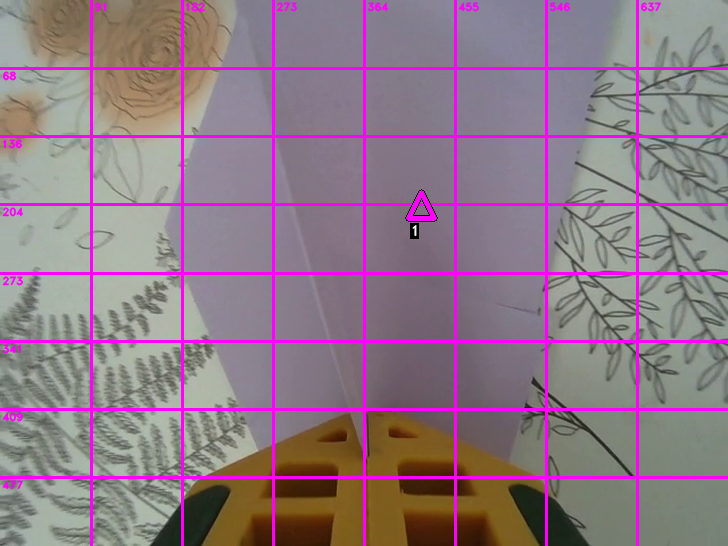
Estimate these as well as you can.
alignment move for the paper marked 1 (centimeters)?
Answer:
It needs 1.2 cm to the right and 4.0 cm up.
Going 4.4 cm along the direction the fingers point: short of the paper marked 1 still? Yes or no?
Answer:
no
